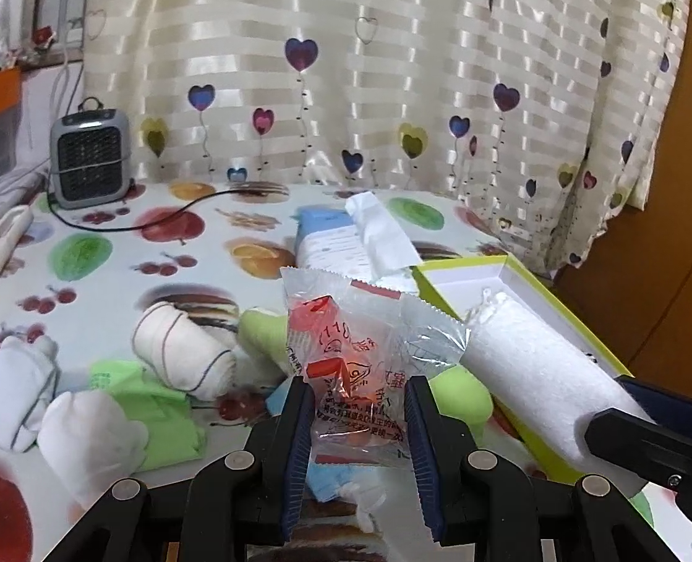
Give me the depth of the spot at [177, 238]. About 42.3 centimeters.
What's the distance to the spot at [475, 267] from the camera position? About 44.4 centimeters.
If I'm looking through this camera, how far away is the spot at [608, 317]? About 95.7 centimeters.
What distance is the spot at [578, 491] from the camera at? About 6.0 centimeters.
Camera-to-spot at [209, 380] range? About 23.5 centimeters.
